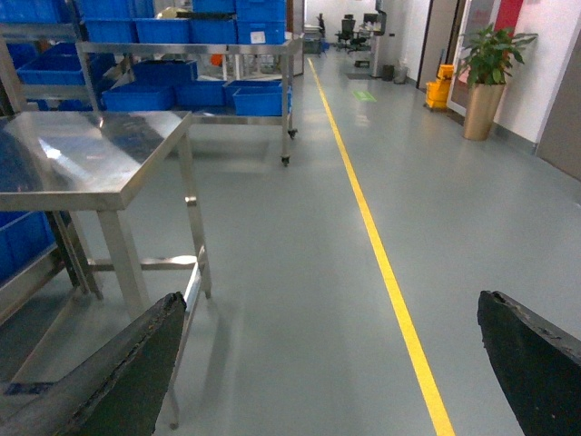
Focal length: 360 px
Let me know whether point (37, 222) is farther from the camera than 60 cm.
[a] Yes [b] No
a
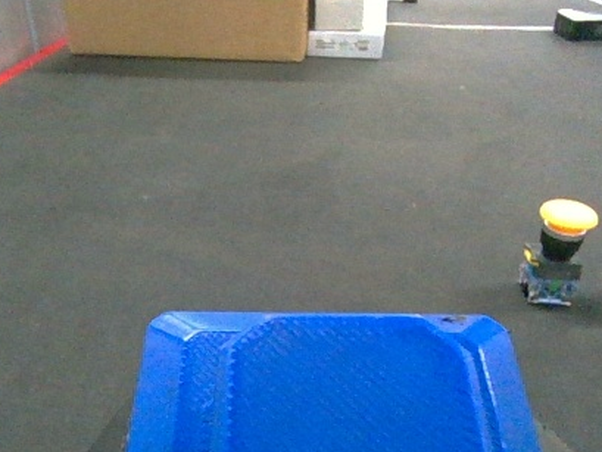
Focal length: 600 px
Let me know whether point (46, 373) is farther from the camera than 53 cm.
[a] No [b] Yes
a
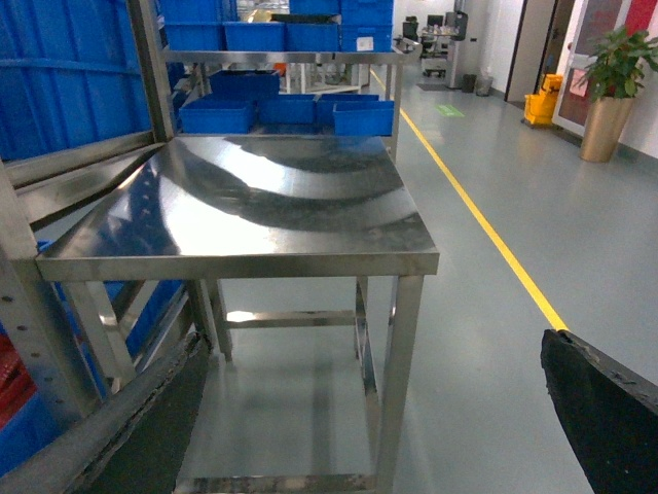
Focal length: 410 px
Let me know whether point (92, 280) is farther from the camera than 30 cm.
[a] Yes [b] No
a
